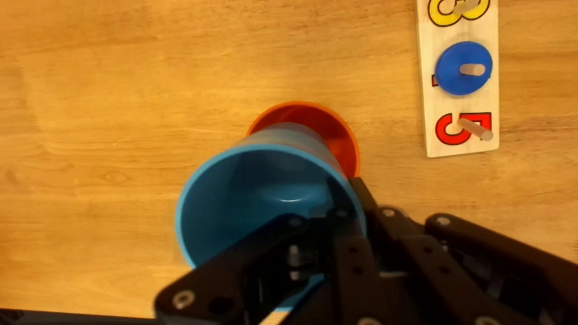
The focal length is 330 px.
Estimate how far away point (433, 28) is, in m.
0.246
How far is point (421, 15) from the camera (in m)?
0.246
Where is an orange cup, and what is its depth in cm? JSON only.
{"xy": [305, 113], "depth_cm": 28.7}
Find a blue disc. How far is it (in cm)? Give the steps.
Pixel: (466, 52)
Endpoints: (445, 50), (481, 86)
Size in the image = √((481 − 445)² + (86 − 50)²) = 51 px
Physical size ≈ 3.8 cm
Distance = focal length × physical size / size in the image = 330 × 3.8 / 51 = 24.6 cm
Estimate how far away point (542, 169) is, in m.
0.271
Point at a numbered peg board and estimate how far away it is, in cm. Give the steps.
Pixel: (456, 21)
Endpoints: (421, 78), (498, 77)
Size in the image = √((498 − 421)² + (78 − 77)²) = 77 px
Physical size ≈ 5.5 cm
Distance = focal length × physical size / size in the image = 330 × 5.5 / 77 = 23.6 cm
